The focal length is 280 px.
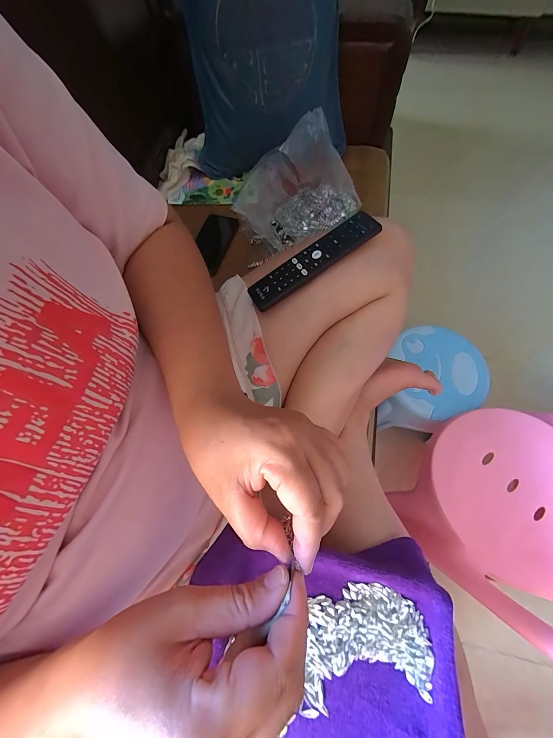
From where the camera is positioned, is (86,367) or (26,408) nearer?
(26,408)

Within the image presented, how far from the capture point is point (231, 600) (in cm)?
15.0

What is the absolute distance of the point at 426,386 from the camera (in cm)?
45.6

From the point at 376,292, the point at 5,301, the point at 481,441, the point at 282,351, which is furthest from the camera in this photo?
the point at 481,441

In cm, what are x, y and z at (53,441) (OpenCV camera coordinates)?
(-12.3, 4.0, 15.4)

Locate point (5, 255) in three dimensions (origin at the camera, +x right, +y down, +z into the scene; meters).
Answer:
(-0.133, -0.056, 0.138)

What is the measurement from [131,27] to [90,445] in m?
0.85

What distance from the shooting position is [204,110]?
627mm

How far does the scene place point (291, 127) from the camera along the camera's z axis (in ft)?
2.22

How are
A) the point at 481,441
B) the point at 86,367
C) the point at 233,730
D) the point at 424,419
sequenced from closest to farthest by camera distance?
the point at 233,730 < the point at 86,367 < the point at 481,441 < the point at 424,419

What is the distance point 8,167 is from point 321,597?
0.37m

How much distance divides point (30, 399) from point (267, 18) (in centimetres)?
70.7

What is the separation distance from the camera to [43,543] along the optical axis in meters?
0.15

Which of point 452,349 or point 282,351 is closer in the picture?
point 282,351

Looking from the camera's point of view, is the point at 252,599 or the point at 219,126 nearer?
the point at 252,599

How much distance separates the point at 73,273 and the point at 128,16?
76.5 centimetres

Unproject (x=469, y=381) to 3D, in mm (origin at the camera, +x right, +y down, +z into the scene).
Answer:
(475, 31, 691)

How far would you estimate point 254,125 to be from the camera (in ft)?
2.13

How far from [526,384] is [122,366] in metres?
1.46

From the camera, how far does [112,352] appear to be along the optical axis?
7.20 inches

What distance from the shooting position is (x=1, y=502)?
13.7cm

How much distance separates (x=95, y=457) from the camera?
17.1 cm

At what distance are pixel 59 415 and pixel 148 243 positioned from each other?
0.15 metres
